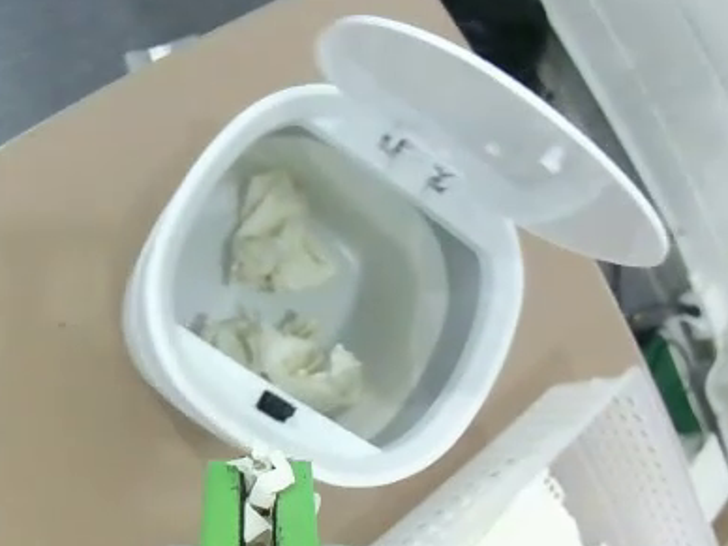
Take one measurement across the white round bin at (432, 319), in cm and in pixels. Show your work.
Physical size ≈ 13.3 cm
Opposite edges: (234, 120), (490, 387)
Apparent size = √((490 − 234)² + (387 − 120)²) = 370 px
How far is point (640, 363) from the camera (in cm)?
43.5
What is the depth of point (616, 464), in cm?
39.6
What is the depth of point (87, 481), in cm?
33.1
